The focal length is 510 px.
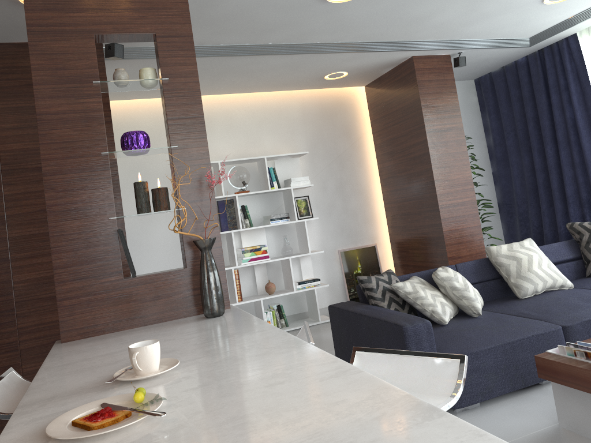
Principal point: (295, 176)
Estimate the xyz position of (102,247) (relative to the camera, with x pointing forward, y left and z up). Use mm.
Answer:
(2231, 845, -314)

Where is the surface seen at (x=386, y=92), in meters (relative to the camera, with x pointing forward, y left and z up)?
(5.61, -1.01, 0.92)

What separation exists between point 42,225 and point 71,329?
1365mm

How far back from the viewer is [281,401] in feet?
3.47

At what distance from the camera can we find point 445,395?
4.22 ft

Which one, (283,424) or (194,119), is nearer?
(283,424)

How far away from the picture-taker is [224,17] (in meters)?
3.47

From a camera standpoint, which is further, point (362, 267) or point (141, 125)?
point (362, 267)

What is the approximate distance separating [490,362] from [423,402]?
203 cm

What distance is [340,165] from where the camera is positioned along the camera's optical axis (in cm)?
596

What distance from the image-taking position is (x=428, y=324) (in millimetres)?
2681

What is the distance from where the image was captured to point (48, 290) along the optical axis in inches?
128

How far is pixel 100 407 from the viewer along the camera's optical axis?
3.83ft

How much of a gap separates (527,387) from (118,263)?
7.58ft

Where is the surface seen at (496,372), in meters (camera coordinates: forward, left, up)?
(2.72, -1.07, -1.05)

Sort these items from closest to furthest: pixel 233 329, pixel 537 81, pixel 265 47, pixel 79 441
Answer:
1. pixel 79 441
2. pixel 233 329
3. pixel 265 47
4. pixel 537 81

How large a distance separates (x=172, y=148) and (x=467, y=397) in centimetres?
196

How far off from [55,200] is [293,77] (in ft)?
11.0

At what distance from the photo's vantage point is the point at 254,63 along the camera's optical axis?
456cm

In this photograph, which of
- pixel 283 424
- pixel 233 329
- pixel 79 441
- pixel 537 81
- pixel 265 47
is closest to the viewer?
pixel 283 424

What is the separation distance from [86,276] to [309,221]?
3.70 meters

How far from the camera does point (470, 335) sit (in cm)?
291

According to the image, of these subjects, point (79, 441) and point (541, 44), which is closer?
point (79, 441)
